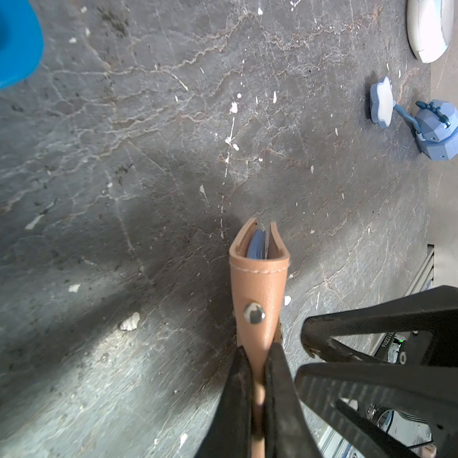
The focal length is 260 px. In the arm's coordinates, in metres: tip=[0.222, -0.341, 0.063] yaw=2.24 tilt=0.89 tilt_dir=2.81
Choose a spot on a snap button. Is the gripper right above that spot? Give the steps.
Snap button: pixel (254, 313)
Going straight down, the gripper lands at: (183, 322)
Error right in the picture ≈ -0.010 m, ignoring height (the point only appears right of the landing spot because of the viewpoint)
Error up in the picture ≈ 0.023 m
Picture right, in the arm's axes = (cos(yaw), sin(yaw)) = (cos(2.24), sin(2.24)) = (-0.620, 0.784)
Picture up, in the arm's axes = (-sin(yaw), cos(yaw)) = (-0.784, -0.620)
Move = error right · picture right + error up · picture up = -0.010 · (-0.620, 0.784) + 0.023 · (-0.784, -0.620) = (-0.012, -0.022) m
Goal = tip + move = (0.222, -0.341) + (-0.012, -0.022) = (0.210, -0.363) m
Length of the move = √((-0.012)² + (-0.022)²) = 0.025 m
Lined up (within 0.02 m)? 0.025 ≥ 0.02, so no
